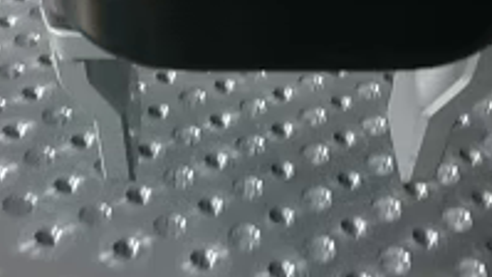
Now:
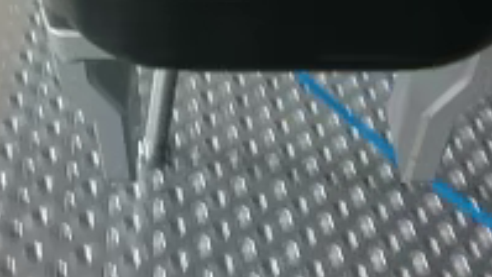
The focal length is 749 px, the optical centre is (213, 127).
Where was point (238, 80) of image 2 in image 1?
out of view
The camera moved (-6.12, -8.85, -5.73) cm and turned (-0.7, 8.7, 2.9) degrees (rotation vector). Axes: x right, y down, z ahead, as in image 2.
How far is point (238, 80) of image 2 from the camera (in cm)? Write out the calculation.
In image 1: out of view, so can't triangulate
Depth by eye ≈ 43.4 cm
